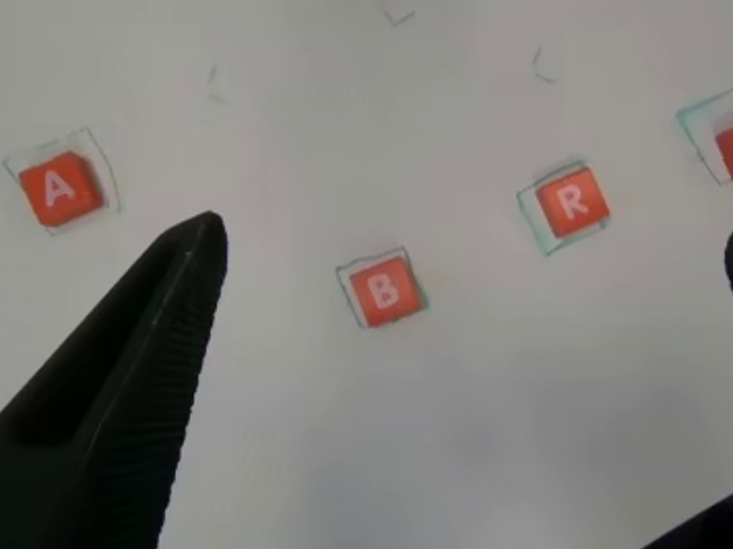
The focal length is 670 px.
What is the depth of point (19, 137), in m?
0.362
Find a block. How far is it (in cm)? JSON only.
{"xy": [62, 190], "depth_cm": 34.6}
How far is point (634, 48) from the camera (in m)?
0.388
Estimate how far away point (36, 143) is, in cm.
36.3
